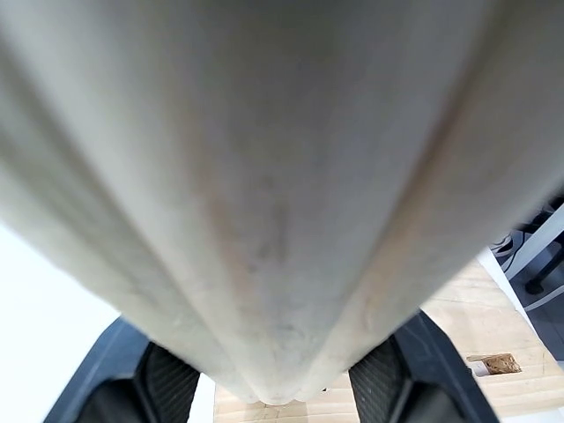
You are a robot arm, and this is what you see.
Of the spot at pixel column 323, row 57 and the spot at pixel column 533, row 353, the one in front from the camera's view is the spot at pixel column 323, row 57.
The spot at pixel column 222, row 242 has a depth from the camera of 2.2 inches.
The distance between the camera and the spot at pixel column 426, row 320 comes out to 2.7 inches.
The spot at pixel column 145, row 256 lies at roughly 2.3 inches from the camera.
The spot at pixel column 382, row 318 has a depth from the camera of 2.3 inches.
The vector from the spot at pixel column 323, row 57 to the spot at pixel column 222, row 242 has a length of 1.6 inches.
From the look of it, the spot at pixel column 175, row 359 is 2.8 inches from the camera.
